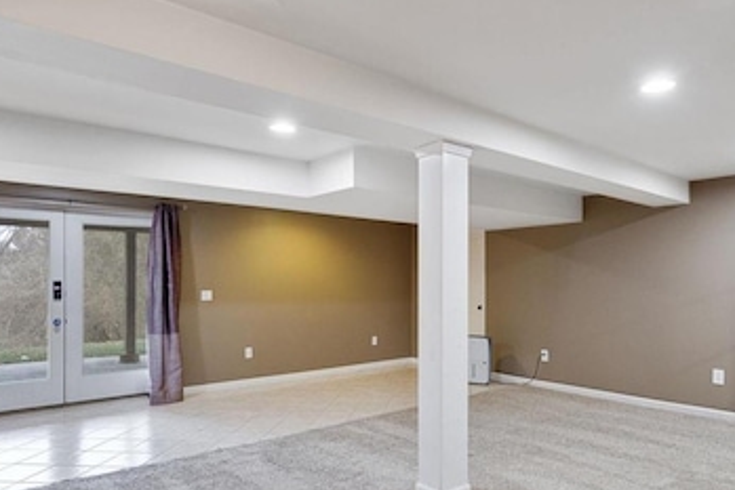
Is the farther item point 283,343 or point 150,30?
point 283,343

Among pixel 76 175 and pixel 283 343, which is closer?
pixel 76 175

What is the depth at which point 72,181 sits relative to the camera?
15.8ft

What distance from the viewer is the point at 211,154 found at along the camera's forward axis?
485 cm

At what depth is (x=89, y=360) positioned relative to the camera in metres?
5.60

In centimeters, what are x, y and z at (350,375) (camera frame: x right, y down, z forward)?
(-20, 186, 725)

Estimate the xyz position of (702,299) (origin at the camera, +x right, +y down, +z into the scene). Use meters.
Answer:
(3.31, 0.55, 4.85)

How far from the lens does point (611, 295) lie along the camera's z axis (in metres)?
5.58

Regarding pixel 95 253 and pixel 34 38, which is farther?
pixel 95 253

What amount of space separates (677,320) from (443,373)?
3.38 meters

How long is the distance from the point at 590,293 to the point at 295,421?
3.56 metres

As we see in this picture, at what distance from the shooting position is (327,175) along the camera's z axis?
4.90m

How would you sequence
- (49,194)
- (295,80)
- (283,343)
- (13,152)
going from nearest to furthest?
(295,80)
(13,152)
(49,194)
(283,343)

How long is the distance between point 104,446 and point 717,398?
5.45 meters

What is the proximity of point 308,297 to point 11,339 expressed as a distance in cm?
319

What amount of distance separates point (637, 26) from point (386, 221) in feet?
19.0

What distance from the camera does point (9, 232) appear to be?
521 cm

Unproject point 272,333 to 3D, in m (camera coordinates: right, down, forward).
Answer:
(-1.17, 1.15, 6.65)

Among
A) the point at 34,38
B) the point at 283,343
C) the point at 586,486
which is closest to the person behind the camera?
the point at 34,38

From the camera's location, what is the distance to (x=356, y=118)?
274cm

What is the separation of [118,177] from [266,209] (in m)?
2.36

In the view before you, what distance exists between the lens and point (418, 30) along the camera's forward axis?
2.29 meters

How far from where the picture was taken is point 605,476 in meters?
3.24
